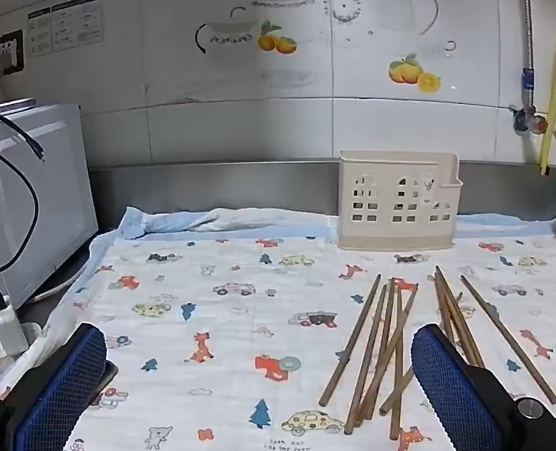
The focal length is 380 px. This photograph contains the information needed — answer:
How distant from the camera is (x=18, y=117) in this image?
0.402 meters

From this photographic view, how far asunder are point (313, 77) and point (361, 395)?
505 millimetres

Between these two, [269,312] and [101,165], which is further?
[101,165]

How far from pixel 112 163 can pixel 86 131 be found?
85mm

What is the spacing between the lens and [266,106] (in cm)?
63.4

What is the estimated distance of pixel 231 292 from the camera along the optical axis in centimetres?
47.7

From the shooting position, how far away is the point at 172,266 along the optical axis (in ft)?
1.781

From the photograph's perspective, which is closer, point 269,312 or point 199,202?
point 269,312

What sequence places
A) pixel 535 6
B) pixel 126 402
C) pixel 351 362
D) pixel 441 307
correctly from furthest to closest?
pixel 535 6 > pixel 441 307 > pixel 351 362 > pixel 126 402

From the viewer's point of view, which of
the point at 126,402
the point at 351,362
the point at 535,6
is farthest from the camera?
the point at 535,6

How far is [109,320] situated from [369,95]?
0.540 meters

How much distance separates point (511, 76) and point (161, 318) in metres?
0.732

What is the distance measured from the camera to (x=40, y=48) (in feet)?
1.903

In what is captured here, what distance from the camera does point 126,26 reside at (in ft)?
1.880

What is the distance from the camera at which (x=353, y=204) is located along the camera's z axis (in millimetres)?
556

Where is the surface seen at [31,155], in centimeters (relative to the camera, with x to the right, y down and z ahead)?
(-33.6, -9.5, 43.3)

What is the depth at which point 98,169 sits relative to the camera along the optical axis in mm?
656

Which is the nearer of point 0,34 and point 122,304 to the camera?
point 122,304

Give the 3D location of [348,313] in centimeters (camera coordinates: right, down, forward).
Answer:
(8.4, 10.3, 43.4)

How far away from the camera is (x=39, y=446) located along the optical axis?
0.061 metres

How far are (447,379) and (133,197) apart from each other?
67.0 centimetres

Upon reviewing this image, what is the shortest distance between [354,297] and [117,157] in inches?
19.80

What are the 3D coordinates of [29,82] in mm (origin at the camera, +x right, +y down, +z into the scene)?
(-497, -290, 605)
